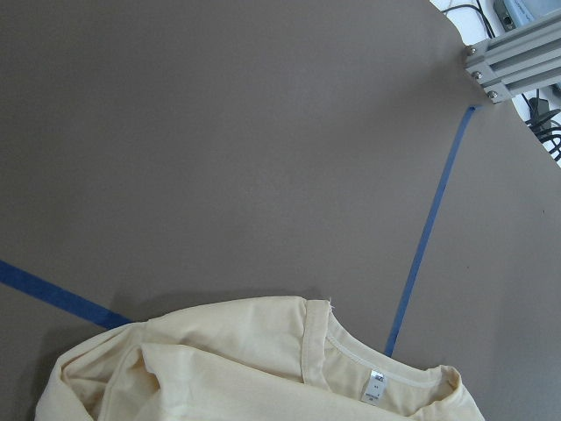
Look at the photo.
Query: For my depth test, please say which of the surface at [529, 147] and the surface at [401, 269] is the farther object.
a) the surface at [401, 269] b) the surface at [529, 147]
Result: b)
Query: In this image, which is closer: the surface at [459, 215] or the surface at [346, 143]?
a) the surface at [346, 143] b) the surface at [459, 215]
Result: a)
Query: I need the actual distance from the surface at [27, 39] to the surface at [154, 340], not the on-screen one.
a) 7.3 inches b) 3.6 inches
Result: a)
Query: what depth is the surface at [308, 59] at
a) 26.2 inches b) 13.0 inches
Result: b)
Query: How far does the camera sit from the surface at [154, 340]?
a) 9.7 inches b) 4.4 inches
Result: a)
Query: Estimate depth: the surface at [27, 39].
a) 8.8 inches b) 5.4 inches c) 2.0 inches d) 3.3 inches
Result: a)
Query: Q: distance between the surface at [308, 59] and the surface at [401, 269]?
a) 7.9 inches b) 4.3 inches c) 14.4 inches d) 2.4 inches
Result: a)
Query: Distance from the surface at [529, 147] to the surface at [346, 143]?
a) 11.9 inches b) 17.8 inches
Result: a)
